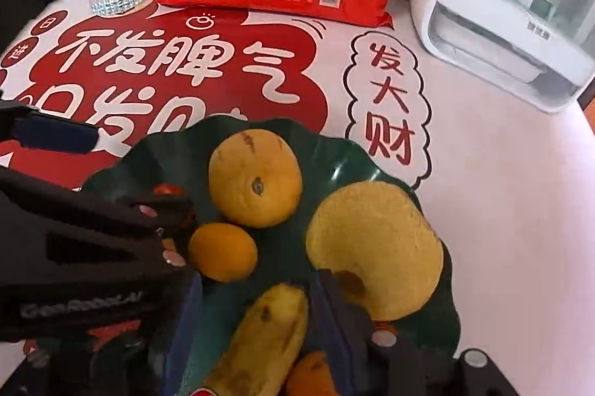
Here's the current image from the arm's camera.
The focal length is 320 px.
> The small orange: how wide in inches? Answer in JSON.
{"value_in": 1.4}
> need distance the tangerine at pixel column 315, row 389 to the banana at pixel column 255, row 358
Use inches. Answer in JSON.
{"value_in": 1.2}
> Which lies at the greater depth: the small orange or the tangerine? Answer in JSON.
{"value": "small orange"}
